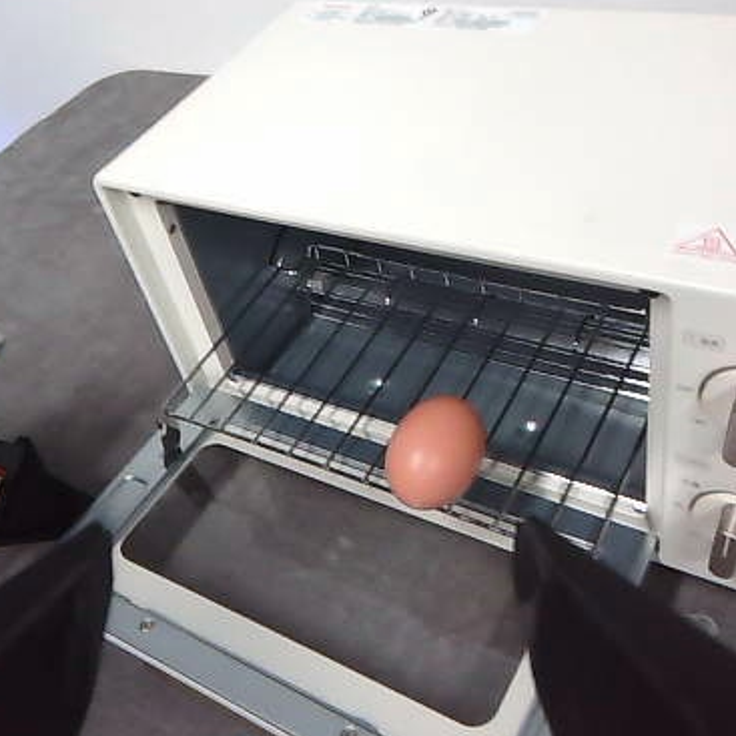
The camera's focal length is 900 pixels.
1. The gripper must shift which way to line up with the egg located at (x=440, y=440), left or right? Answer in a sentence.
The egg located at (x=440, y=440) lies to the gripper's right.
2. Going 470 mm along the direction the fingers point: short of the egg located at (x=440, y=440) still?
No.
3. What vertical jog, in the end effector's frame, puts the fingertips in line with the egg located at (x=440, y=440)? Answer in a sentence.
The TCP, moving up or down in the end effector's frame to center on the egg located at (x=440, y=440), needs to go 133 mm down.
